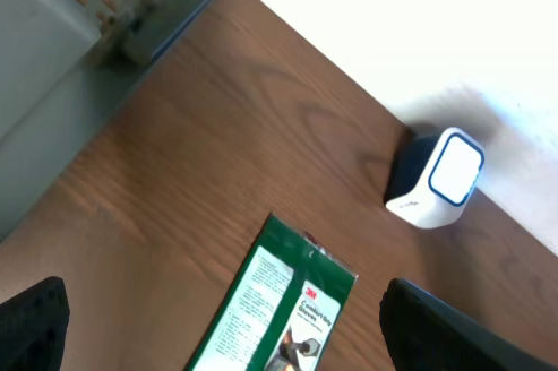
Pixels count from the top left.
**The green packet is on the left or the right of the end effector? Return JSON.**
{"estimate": "right"}

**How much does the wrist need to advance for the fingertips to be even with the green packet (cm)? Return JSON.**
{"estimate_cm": 22.5}

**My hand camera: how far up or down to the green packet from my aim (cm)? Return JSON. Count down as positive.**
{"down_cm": 24.6}

